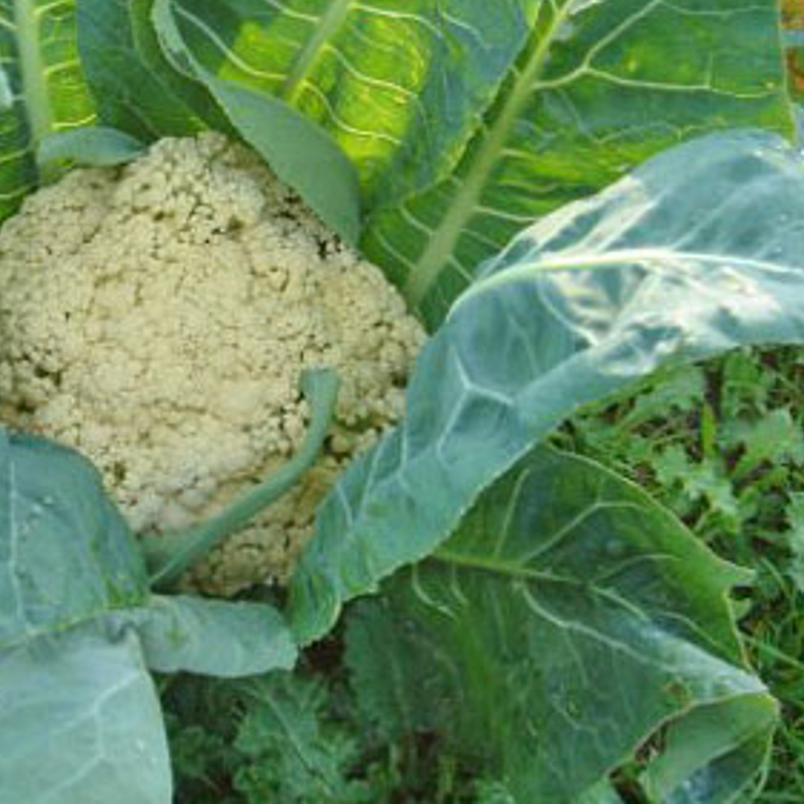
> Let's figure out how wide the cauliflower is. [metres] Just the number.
0.152
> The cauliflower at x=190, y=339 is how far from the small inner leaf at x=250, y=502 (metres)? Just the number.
0.087
